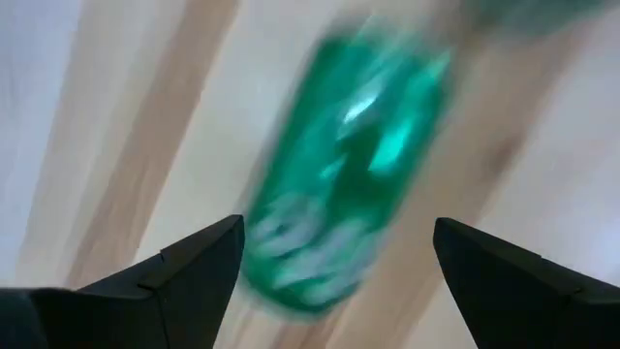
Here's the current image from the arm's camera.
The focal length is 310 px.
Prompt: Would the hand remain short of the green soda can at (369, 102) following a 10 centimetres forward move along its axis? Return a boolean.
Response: false

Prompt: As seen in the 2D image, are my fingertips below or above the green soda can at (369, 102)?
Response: below

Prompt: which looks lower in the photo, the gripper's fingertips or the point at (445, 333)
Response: the point at (445, 333)

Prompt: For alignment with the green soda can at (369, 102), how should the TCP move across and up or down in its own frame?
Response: 18 millimetres right / 37 millimetres up

